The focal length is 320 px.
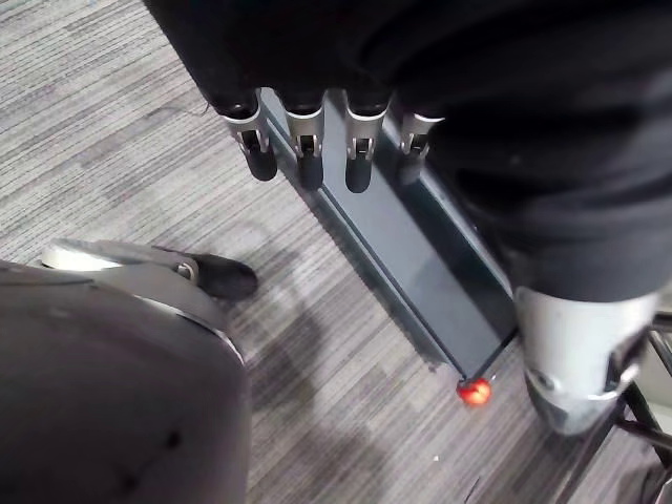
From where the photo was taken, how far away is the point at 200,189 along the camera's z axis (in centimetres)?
54.2

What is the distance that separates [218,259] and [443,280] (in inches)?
14.71

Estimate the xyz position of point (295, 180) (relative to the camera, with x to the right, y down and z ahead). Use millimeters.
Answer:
(-95, -152, 595)

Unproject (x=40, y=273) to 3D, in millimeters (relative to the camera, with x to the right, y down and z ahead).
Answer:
(-158, 6, 164)

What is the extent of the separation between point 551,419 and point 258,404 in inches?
20.97

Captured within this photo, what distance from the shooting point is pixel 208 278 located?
19.71 inches

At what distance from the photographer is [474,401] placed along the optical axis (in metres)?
0.620

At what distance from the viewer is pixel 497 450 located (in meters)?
0.675

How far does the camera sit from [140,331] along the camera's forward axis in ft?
0.502

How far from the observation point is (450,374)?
66.0cm

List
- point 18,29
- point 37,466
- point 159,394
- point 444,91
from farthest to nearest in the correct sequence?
point 18,29, point 159,394, point 37,466, point 444,91

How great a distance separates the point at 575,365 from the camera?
8.8 centimetres

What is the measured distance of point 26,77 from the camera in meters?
0.471

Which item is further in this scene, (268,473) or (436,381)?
(436,381)

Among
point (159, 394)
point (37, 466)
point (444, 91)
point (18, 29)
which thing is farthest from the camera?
point (18, 29)

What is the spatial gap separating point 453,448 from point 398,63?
0.749 meters

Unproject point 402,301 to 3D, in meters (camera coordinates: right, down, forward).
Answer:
(0.088, 0.063, 0.496)

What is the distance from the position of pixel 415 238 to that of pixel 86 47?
598mm

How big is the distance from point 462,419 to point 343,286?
14.64 inches

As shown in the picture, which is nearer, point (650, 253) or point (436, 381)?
point (650, 253)

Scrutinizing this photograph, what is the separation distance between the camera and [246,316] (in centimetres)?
55.7

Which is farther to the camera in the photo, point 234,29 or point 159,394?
point 159,394

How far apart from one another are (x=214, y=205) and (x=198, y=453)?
19.06 inches
